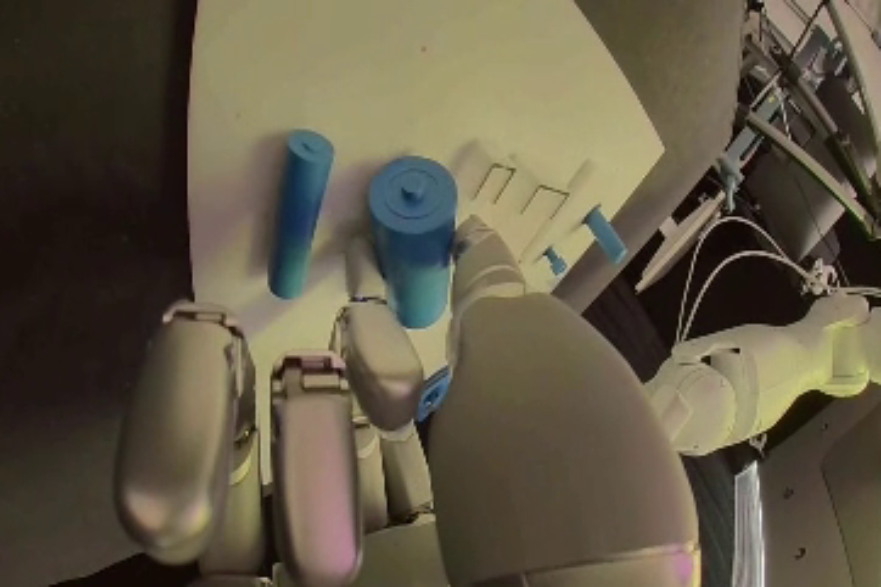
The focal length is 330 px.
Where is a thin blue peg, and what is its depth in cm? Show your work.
Position in the image: (298, 208)
Edges: (286, 299), (312, 133)
Apparent span = sqrt((312 - 286)^2 + (299 - 133)^2) = 168 px
True span ≈ 5.0 cm
Distance from the camera = focal length * true span / apparent span = 330 * 5.0 / 168 = 9.8 cm
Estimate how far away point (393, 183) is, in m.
0.113
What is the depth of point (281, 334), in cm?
15.2
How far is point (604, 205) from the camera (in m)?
0.285
